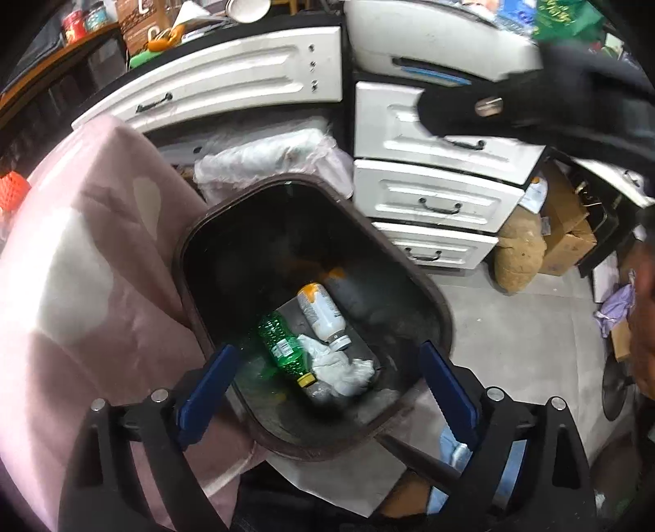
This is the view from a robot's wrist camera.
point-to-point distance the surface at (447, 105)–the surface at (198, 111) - 532 millimetres
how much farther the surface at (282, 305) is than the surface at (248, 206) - 221 millimetres
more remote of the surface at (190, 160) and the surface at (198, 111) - The surface at (190, 160)
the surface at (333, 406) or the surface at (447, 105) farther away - The surface at (333, 406)
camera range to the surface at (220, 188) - 544 millimetres
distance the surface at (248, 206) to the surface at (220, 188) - 310 millimetres
